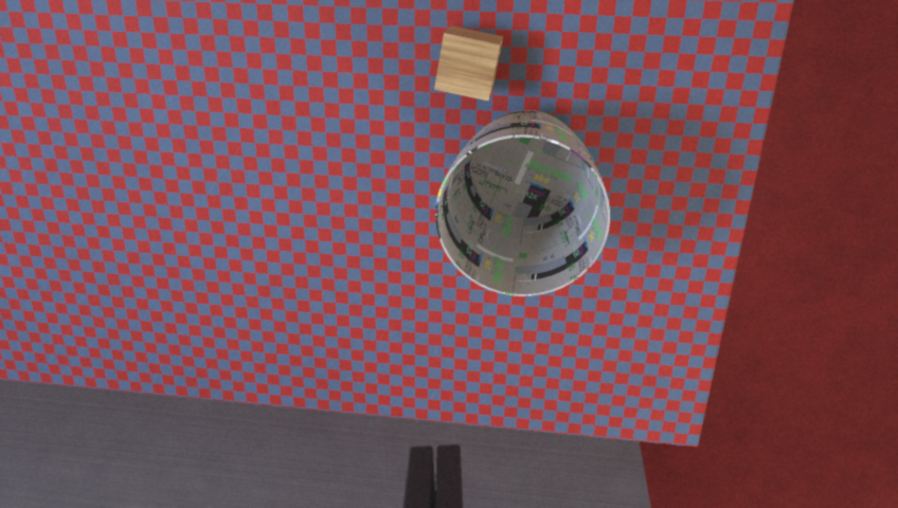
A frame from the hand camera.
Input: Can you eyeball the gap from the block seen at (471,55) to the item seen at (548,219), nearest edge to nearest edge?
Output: 0.013 meters
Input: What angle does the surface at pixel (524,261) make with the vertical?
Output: 5 deg
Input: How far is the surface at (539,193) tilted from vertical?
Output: 90 deg
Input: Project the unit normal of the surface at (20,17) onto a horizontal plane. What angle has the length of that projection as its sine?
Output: 0 deg
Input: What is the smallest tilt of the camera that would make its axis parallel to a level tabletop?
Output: 64 deg
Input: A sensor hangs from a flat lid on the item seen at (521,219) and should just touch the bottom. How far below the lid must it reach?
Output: 0.096 meters
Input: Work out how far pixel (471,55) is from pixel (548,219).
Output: 0.128 meters
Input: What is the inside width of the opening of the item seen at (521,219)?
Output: 0.096 meters
